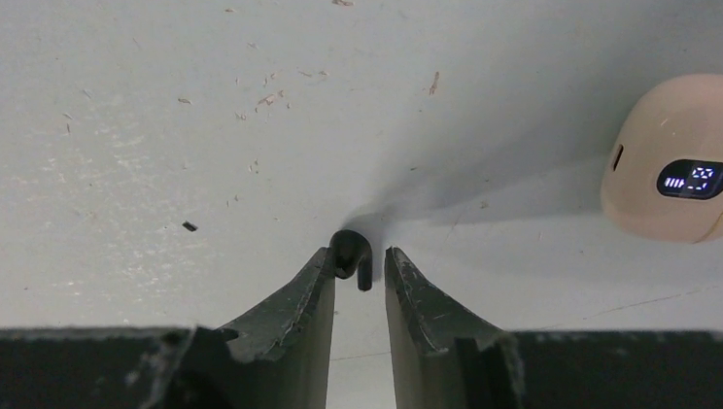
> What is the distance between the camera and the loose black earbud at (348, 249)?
16.0 cm
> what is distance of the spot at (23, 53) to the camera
13.6 cm
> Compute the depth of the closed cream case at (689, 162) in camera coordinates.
11.8 cm
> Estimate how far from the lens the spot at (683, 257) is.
16.1 cm
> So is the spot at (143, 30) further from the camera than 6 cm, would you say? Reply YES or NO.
YES
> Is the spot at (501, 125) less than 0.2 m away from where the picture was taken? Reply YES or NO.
YES
